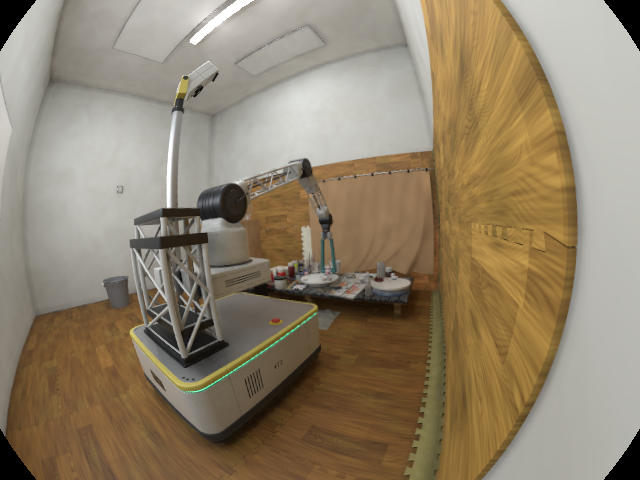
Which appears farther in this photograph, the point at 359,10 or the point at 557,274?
the point at 359,10

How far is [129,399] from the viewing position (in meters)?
0.490

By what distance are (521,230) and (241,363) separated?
2.084 feet

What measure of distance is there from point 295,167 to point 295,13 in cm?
149.5

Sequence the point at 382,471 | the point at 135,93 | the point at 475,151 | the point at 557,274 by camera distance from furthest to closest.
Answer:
the point at 135,93 > the point at 382,471 > the point at 475,151 > the point at 557,274

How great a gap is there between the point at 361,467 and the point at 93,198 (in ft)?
9.633

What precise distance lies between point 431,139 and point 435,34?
1.517 metres

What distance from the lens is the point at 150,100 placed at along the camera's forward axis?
191.3 centimetres

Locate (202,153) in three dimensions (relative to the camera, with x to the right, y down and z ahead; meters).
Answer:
(-1.724, -1.269, 2.806)

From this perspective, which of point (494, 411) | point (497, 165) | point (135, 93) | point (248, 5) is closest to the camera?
point (494, 411)

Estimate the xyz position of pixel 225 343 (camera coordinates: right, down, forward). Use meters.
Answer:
(-0.282, 0.309, 0.579)

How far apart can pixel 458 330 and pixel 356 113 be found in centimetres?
202.6

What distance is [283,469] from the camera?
0.360m

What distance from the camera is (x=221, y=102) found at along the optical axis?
253.0 centimetres

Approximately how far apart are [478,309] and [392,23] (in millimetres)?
2331

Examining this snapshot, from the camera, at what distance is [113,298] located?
137.4 cm

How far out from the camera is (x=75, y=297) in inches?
48.82

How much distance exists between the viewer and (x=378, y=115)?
71.31 inches

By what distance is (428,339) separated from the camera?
99.2 centimetres

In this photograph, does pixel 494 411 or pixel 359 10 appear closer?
pixel 494 411

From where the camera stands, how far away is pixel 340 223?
2.049m

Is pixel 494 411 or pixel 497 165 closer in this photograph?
pixel 494 411

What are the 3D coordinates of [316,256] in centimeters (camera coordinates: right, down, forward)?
(-3.4, 16.1, 218.5)
